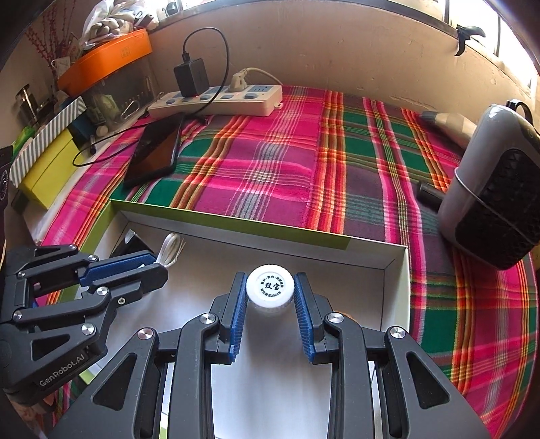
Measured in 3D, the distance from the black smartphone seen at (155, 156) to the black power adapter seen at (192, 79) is 16 cm.
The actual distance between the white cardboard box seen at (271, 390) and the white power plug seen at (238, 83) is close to 37 cm.
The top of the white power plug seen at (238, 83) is 5 cm above the table.
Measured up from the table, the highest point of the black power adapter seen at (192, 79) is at 9 cm.
